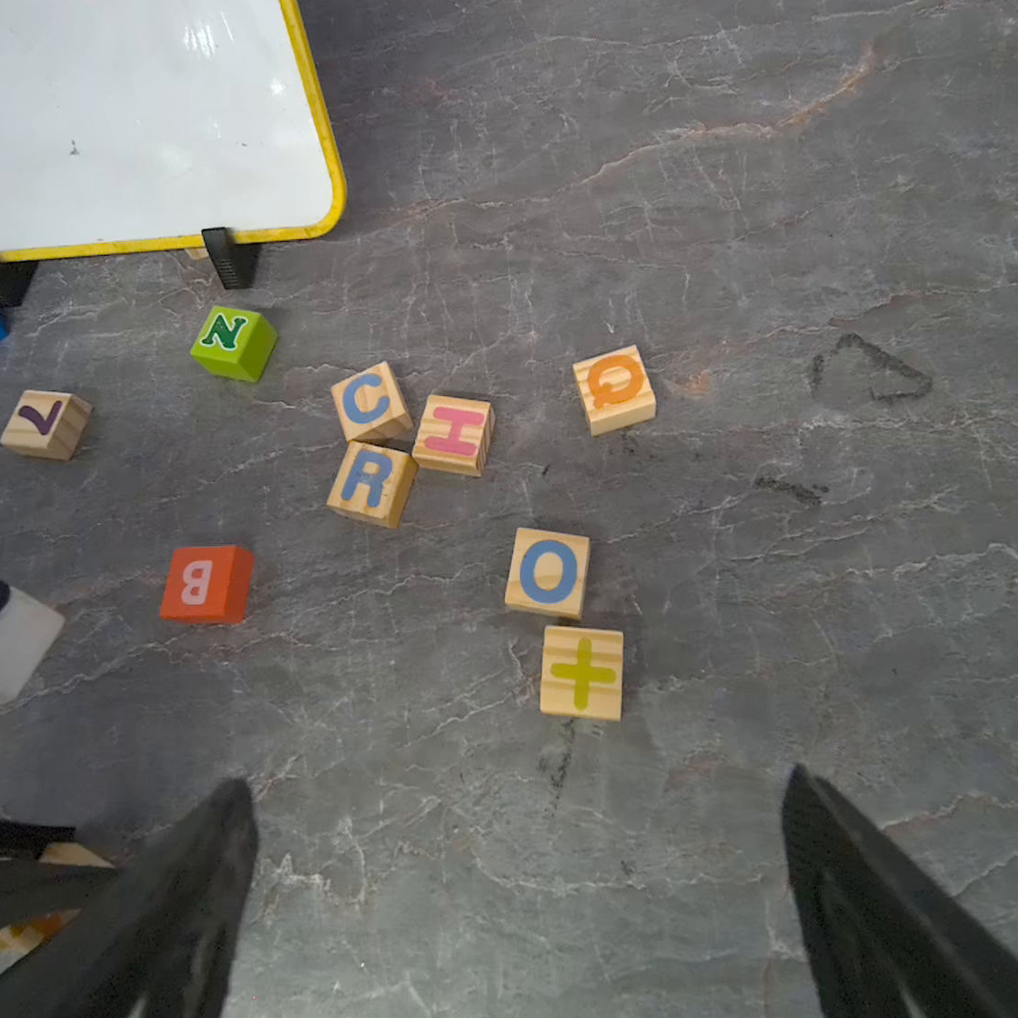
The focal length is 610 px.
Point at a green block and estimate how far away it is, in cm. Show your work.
Location: (236, 341)
Endpoints: (202, 328), (268, 357)
Size in pixels = √((268 − 202)² + (357 − 328)²) = 72 px
Real size ≈ 3.4 cm
Distance from the camera = focal length × real size / size in pixels = 610 × 3.4 / 72 = 28.8 cm
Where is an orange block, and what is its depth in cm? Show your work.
Location: (212, 572)
Endpoints: (166, 583), (248, 585)
Size in pixels = √((248 − 166)² + (585 − 583)²) = 82 px
Real size ≈ 3.5 cm
Distance from the camera = focal length × real size / size in pixels = 610 × 3.5 / 82 = 26.0 cm
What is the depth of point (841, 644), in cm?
23.1
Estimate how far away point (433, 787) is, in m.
0.232
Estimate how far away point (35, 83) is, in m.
0.292
